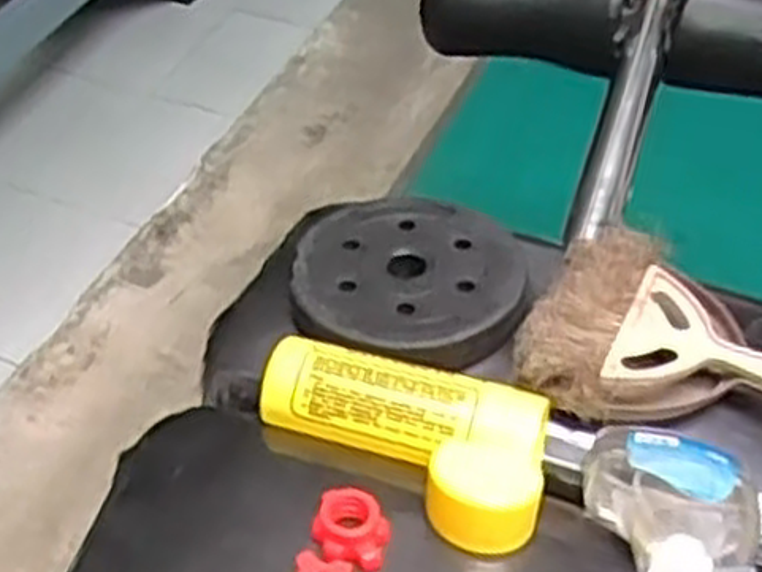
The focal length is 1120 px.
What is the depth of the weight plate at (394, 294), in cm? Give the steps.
Edge pixels: (289, 283), (529, 283)
Physical size ≈ 17.9 cm
Size in the image = 529 - 289 = 240 px
Distance = focal length × physical size / size in the image = 1120 × 17.9 / 240 = 83.5 cm
